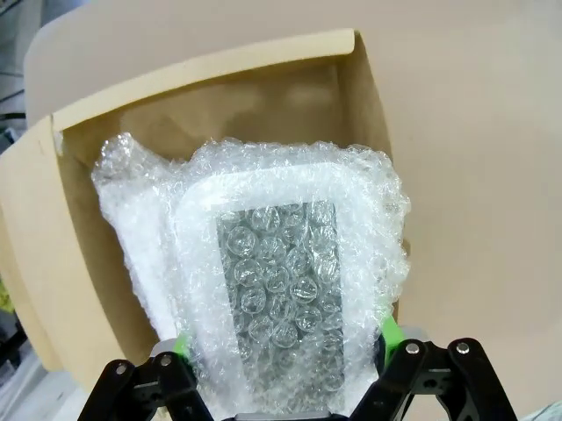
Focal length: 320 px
more distant of pixel column 346, row 105 / pixel column 516, row 380 ... Pixel column 516, row 380
straight-line distance pixel column 97, row 209 to pixel column 204, row 108 ... 108 millimetres
pixel column 185, row 120 → pixel column 346, row 105 length ... 122 millimetres
pixel column 441, row 94 z distance from camera ... 220 millimetres
pixel column 473, row 16 → pixel column 441, row 94 length ... 85 millimetres
viewer distance to pixel column 473, row 16 ... 198 millimetres
pixel column 204, row 108 range from camera ... 228 millimetres
distance from camera to pixel column 97, row 209 ... 191 millimetres
